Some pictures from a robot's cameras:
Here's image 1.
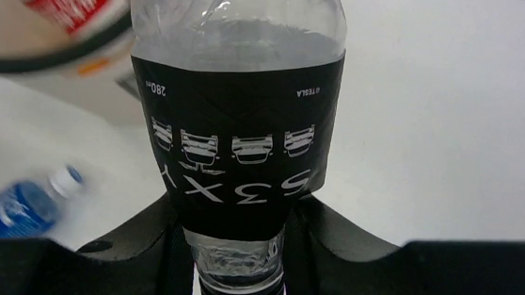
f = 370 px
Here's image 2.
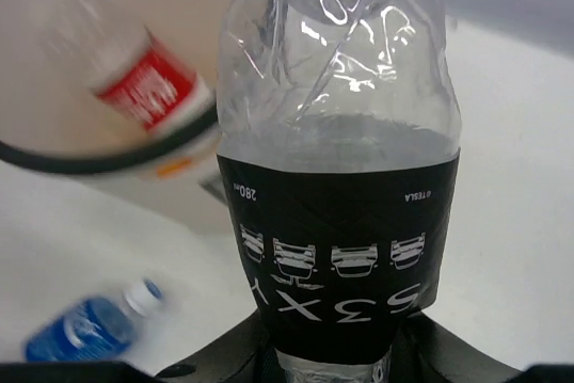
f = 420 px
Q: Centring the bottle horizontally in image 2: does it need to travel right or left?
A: Right
